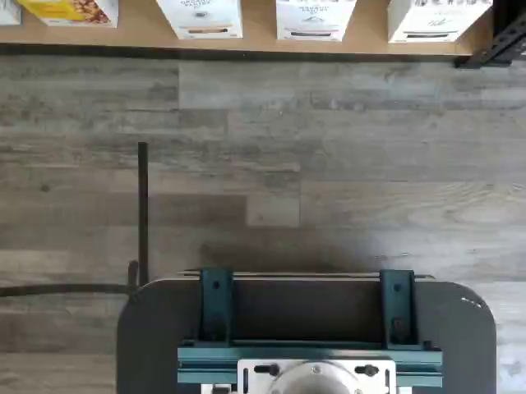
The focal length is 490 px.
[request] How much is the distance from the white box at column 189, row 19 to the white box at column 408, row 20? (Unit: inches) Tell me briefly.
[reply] Somewhere around 14.0 in.
